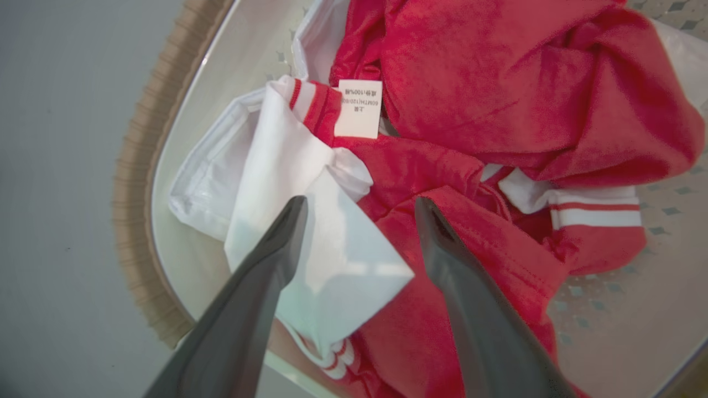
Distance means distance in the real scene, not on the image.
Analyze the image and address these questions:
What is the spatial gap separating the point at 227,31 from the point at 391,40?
0.268 ft

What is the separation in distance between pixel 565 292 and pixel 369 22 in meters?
0.182

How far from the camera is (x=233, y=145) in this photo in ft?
0.454

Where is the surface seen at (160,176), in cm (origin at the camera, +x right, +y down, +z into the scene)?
(-9.4, -1.6, 12.7)

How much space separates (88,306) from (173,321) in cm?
27.8

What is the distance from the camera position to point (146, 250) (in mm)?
120

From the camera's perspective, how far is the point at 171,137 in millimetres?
128

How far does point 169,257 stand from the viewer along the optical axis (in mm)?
126

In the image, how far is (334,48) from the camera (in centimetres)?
15.7

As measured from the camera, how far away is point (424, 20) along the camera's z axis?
0.405ft

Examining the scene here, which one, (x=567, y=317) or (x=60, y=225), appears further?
(x=60, y=225)

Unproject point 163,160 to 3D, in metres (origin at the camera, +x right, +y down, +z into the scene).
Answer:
(-0.092, -0.024, 0.127)

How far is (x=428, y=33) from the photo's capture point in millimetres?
124

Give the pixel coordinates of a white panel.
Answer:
(310, 244)

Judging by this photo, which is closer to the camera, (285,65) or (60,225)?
(285,65)

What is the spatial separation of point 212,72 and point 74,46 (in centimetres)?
27.3

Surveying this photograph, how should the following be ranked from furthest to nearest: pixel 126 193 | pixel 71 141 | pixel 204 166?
pixel 71 141 > pixel 204 166 > pixel 126 193

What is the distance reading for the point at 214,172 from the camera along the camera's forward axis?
0.138 meters

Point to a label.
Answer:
(358, 108)
